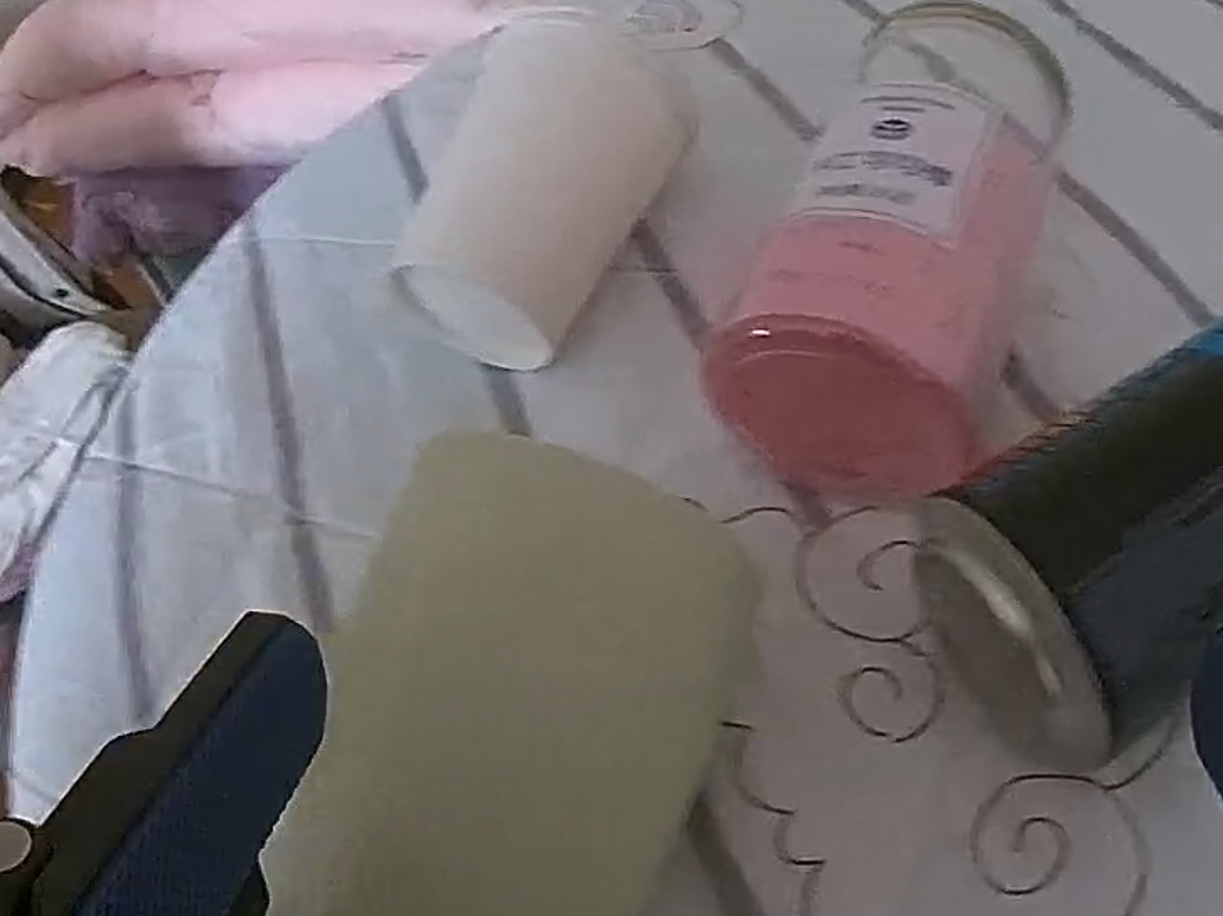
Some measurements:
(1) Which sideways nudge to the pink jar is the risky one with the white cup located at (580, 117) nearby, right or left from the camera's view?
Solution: left
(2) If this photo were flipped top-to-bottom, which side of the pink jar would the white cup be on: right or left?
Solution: left
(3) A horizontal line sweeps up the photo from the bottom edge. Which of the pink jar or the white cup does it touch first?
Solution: the pink jar
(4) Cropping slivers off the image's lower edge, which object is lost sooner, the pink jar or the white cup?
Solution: the pink jar
